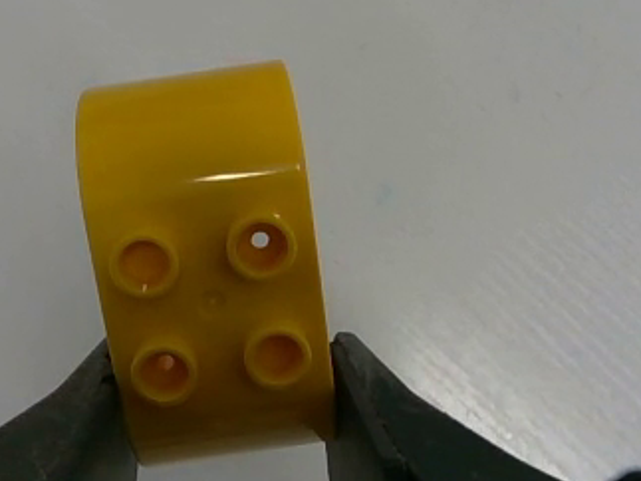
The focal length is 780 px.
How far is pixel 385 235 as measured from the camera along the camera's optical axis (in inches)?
10.52

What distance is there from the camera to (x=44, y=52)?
0.283 metres

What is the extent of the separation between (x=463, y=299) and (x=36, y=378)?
0.484 feet

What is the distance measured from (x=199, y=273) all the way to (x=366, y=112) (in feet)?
0.570

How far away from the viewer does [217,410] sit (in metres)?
0.119

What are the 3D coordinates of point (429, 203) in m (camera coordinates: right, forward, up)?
(0.036, 0.269, 0.012)

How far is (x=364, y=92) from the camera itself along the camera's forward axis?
27.6cm

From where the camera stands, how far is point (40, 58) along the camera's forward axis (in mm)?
282

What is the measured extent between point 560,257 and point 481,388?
50 millimetres

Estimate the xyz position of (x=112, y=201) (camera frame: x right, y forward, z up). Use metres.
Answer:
(-0.029, 0.107, 0.005)

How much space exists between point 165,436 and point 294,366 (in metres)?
0.023

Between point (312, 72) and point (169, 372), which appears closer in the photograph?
point (169, 372)

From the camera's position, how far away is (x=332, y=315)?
263mm

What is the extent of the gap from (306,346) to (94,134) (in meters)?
0.044

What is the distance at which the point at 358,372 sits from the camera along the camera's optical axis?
11.9 cm

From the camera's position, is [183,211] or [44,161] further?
[44,161]

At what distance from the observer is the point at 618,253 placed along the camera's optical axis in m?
0.264

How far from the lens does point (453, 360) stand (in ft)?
0.852

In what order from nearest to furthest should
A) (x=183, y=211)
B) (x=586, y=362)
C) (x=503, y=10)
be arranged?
(x=183, y=211)
(x=586, y=362)
(x=503, y=10)

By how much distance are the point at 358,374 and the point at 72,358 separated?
17.2cm

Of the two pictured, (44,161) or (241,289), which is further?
(44,161)

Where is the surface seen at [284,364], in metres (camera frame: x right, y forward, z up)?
(-0.006, 0.118, -0.019)

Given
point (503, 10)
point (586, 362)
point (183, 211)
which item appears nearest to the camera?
point (183, 211)
